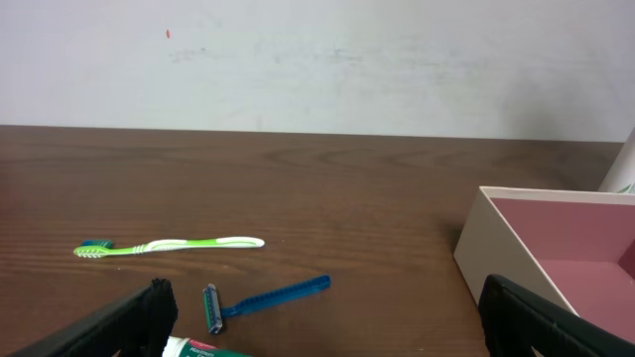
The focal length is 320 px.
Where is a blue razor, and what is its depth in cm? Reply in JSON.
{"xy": [261, 301], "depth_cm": 28.5}
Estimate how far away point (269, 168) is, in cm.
50.0
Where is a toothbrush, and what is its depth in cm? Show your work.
Position in the image: (95, 248)
Edge pixels: (73, 249), (264, 244)
Apparent size = sqrt((264 - 73)**2 + (249 - 244)**2) = 191 px
Actual size ~ 19.3 cm
Depth = focal length * actual size / apparent size = 320 * 19.3 / 191 = 32.3 cm
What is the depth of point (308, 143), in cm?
58.6
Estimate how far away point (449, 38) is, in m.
0.55
